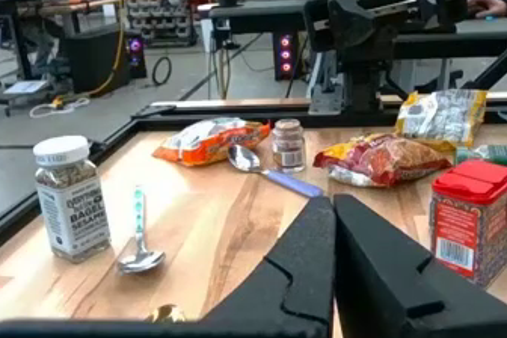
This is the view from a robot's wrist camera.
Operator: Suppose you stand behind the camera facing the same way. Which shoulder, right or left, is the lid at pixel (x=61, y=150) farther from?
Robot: right
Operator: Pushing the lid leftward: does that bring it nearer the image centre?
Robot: no
